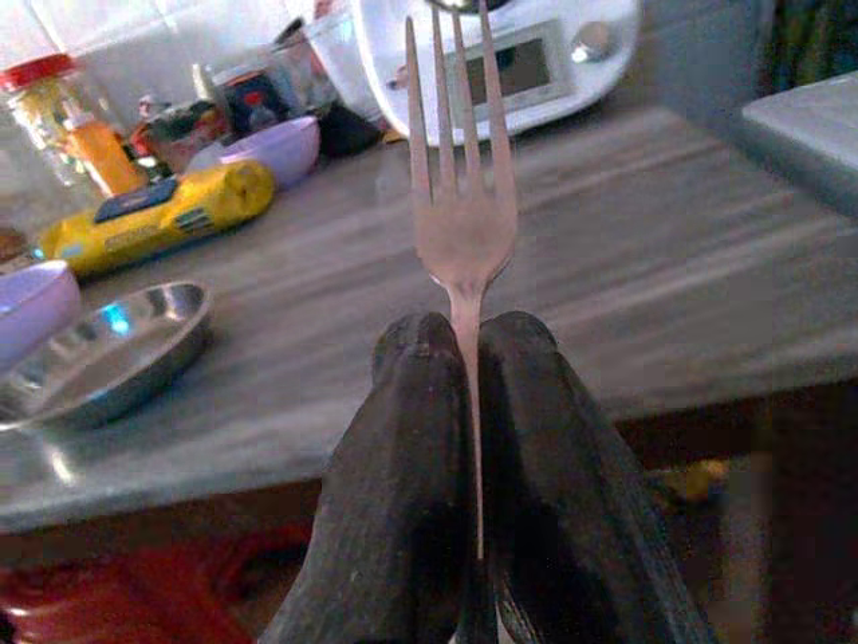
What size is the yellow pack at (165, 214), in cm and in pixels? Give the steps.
Real span ≈ 25.9 cm
Opposite edges: (46, 257), (273, 176)
Span in pixels = sqrt((273 - 46)^2 + (257 - 176)^2) = 241 px
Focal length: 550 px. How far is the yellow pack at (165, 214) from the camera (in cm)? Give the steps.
Depth = focal length * real span / span in pixels = 550 * 25.9 / 241 = 59.1 cm
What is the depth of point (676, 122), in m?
0.456
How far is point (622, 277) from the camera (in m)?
0.287
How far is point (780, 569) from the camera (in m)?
0.317
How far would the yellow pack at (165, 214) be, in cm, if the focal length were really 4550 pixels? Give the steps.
Depth = focal length * real span / span in pixels = 4550 * 25.9 / 241 = 489.0 cm
